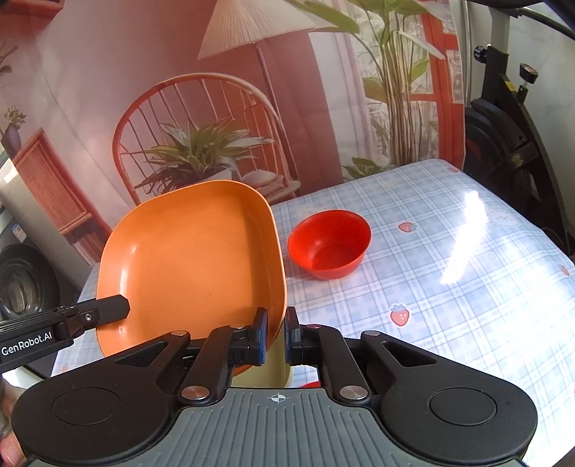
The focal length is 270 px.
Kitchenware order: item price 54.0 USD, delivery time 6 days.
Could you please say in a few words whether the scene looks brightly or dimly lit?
Brightly lit
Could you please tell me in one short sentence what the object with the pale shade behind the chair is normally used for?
It is normally used to light a room.
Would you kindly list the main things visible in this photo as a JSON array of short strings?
["orange bowl", "red bowl", "black gripper", "patterned tablecloth", "table", "chair", "potted plant", "lamp"]
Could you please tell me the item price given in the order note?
54.0 USD
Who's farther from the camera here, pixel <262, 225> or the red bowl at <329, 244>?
The red bowl at <329, 244>
